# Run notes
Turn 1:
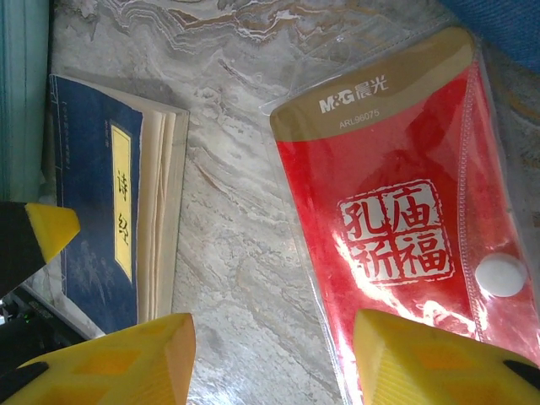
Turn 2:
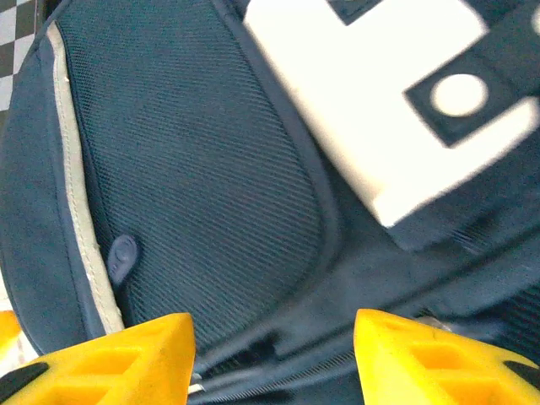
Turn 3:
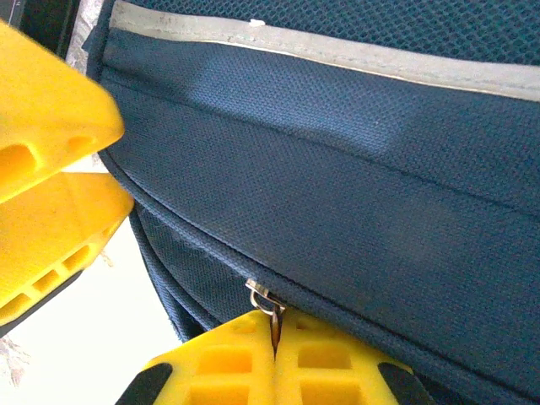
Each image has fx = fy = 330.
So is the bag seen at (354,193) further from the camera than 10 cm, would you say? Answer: No
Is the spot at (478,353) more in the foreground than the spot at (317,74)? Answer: Yes
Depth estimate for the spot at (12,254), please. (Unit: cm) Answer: 10
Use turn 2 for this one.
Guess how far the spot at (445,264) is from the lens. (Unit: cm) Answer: 11
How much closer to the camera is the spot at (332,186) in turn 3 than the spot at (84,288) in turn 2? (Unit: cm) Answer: 6
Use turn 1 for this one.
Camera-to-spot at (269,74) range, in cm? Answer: 14
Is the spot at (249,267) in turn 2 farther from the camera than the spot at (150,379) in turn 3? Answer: Yes
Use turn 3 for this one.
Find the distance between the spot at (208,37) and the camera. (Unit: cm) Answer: 10
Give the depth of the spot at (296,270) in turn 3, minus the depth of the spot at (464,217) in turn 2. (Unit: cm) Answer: -2
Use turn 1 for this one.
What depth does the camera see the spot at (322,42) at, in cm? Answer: 13
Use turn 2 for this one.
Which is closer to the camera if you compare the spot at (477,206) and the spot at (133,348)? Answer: spot at (133,348)
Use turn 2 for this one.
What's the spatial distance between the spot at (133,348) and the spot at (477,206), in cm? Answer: 10
